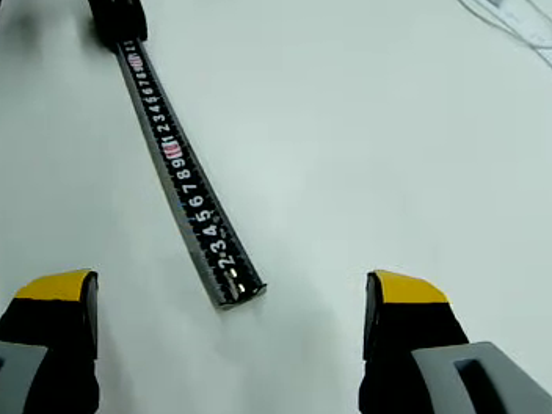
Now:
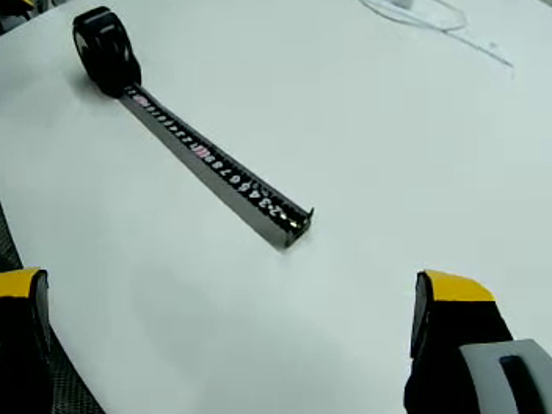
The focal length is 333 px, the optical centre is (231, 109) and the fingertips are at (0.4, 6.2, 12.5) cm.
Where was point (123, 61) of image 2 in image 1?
[123, 12]
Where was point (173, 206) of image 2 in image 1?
[123, 209]
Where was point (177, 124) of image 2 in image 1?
[162, 104]
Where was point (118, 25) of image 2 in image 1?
out of view
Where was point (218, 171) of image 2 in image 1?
[180, 185]
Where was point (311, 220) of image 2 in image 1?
[262, 291]
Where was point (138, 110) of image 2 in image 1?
[128, 74]
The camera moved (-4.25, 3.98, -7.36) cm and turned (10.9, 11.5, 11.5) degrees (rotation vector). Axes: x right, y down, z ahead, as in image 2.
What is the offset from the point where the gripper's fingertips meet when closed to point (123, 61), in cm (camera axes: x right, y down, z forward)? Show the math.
Match in image 1: (123, 12)
Lens distortion: small
Corrected for the turn = (123, 12) rotated by (-10.9, -11.5, -11.5) degrees = (36, 103)
Disparity in x = 36 - 123 = -87 px
Pixels from centre = 36 - 231 = -195 px
Depth = (focal length · move right - pixels from centre · move ahead) / disparity = (333 · (-4.25) - (-195) · (-7.36)) / (-87) = (-1415.25 - 1435.2) / (-87) = -2850.45 / (-87) = 32.8 cm
Right of the camera ≈ -11.2 cm
Down from the camera ≈ -4.9 cm
From the fingertips = (right, down, depth) - fingertips = (-11.2, -4.9, 32.8) - (0.4, 6.2, 12.5) = (-11.6, -11.1, 20.3) cm
Would the fingertips close on that exact spot? no
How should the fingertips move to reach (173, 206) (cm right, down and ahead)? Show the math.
Match in image 1: (123, 209)
Lens distortion: small
Corrected for the turn = (123, 209) rotated by (-10.9, -11.5, -11.5) degrees = (63, 328)
Disparity in y = 328 - 206 = 122 px
Pixels from centre = 328 - 109 = 219 px
Depth = (focal length · move down - pixels from centre · move ahead) / disparity = (333 · 3.98 - 219 · (-7.36)) / 122 = (1325.34 - (-1611.84)) / 122 = 2937.18 / 122 = 24.1 cm
Right of the camera ≈ -4.4 cm
Down from the camera ≈ 7.3 cm
From the fingertips = (right, down, depth) - fingertips = (-4.4, 7.3, 24.1) - (0.4, 6.2, 12.5) = (-4.8, 1.1, 11.6) cm
Would the fingertips close on that exact spot? no
